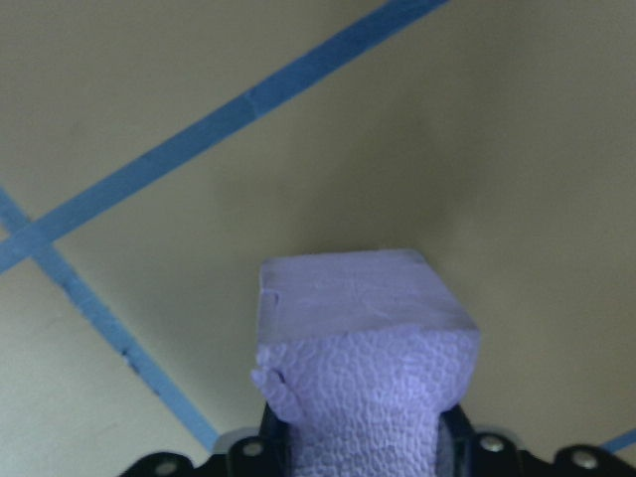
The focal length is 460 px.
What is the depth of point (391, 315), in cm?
12.4
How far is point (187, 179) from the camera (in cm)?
17.0
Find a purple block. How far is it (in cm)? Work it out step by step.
Pixel: (368, 353)
Edge pixels: (258, 363), (474, 363)
Span in pixels = 474 - 258 = 216 px
True span ≈ 5.6 cm
Depth = focal length · true span / span in pixels = 460 · 5.6 / 216 = 11.9 cm
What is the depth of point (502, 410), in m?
0.224
